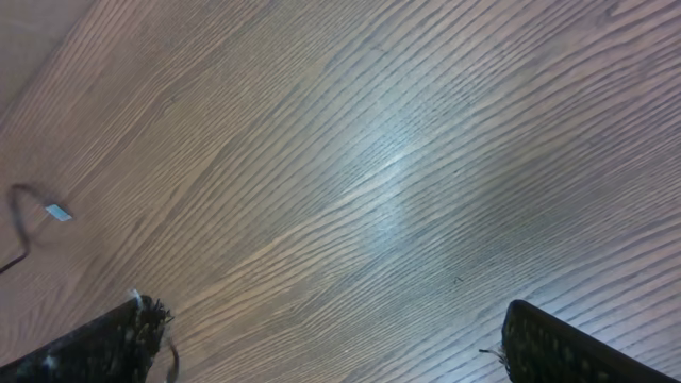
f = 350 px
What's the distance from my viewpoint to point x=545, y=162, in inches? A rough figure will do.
Roughly 12 inches.
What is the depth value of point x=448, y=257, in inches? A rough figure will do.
Roughly 13 inches.
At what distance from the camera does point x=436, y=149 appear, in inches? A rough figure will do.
Roughly 13 inches.
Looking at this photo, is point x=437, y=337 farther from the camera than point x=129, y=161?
No.
